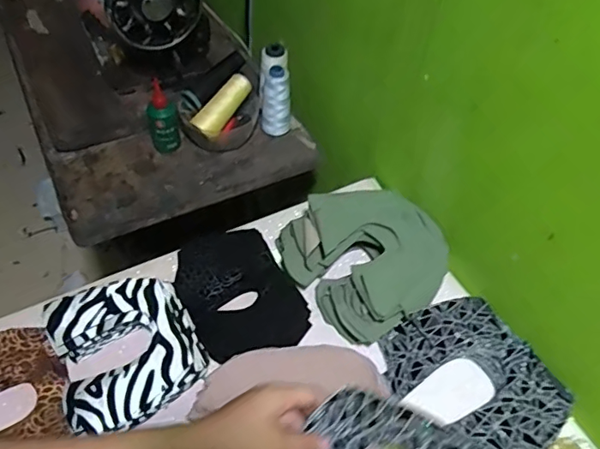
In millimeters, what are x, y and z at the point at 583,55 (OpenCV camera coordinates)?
(230, -137, 417)

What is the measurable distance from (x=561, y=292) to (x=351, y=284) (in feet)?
0.716

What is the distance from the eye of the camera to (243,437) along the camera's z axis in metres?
0.388

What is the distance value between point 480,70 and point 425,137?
0.135 meters

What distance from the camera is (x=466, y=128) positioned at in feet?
1.892

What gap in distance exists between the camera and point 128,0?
0.725 meters

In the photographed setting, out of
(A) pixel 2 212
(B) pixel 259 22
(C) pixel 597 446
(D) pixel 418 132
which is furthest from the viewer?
(A) pixel 2 212

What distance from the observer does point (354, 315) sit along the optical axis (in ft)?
1.926

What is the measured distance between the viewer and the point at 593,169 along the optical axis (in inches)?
17.50

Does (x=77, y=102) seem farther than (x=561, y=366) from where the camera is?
Yes

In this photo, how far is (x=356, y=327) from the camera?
587mm

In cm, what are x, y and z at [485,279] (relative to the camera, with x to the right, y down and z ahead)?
(22.5, 6.7, 62.5)

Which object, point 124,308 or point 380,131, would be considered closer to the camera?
point 124,308

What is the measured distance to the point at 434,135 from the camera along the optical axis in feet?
2.081

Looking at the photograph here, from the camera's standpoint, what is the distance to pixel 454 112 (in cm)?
58.4

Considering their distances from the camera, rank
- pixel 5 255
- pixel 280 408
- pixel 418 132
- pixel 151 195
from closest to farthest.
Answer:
pixel 280 408, pixel 418 132, pixel 151 195, pixel 5 255

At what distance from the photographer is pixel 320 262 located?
2.067 ft

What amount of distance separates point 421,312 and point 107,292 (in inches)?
14.19

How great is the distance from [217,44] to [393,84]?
0.391m

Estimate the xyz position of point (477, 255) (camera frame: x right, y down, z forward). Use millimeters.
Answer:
(215, 38, 621)

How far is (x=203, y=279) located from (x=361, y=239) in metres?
0.201

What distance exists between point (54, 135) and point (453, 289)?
0.630 meters

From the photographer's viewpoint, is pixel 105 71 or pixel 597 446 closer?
pixel 597 446
